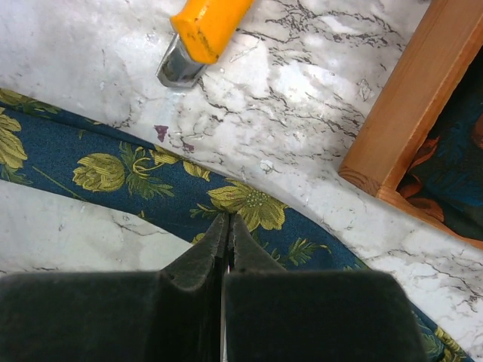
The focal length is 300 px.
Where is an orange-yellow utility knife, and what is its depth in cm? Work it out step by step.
Location: (204, 31)
Opposite edges: (170, 19), (223, 51)
Span in pixels = sqrt((223 - 170)^2 + (51 - 19)^2) = 62 px
Physical span: about 2.8 cm
Distance from the camera = focal length * physical span / span in pixels = 300 * 2.8 / 62 = 13.5 cm
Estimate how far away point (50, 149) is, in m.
0.156
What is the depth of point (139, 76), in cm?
15.7
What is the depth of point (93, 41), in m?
0.152
